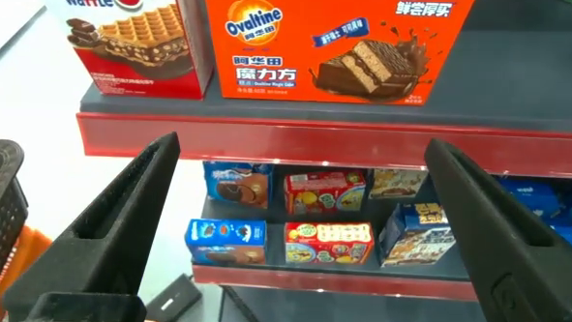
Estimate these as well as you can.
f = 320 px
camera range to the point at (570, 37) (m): 0.349
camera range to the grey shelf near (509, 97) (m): 0.287
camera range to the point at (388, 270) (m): 0.541
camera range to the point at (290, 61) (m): 0.239
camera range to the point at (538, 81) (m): 0.302
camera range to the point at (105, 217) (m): 0.085
